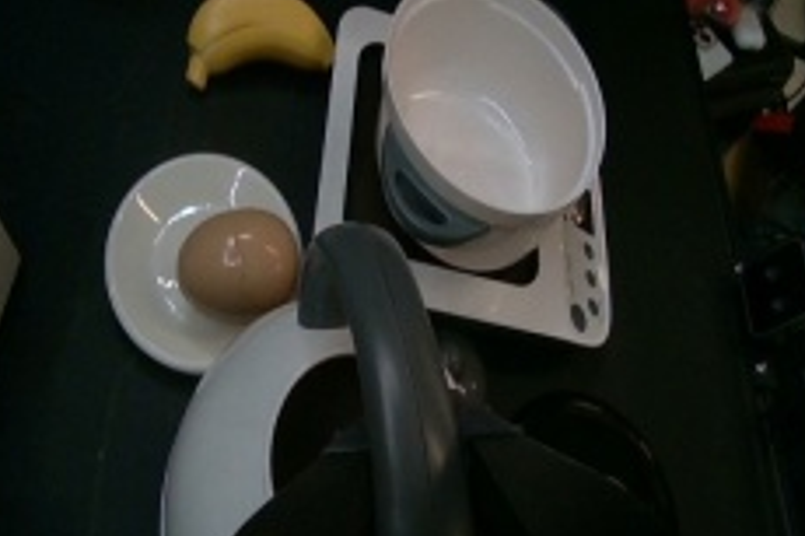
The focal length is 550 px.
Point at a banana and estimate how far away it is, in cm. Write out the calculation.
Position in the image: (236, 26)
Opposite edges: (191, 41), (319, 20)
Apparent size = √((319 − 191)² + (41 − 20)²) = 130 px
Physical size ≈ 9.0 cm
Depth = focal length × physical size ÷ apparent size = 550 × 9.0 ÷ 130 = 38.1 cm
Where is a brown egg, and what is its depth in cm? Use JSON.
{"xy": [246, 264], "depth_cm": 30.4}
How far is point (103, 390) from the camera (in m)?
0.308
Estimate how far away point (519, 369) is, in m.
0.378
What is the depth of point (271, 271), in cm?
30.8
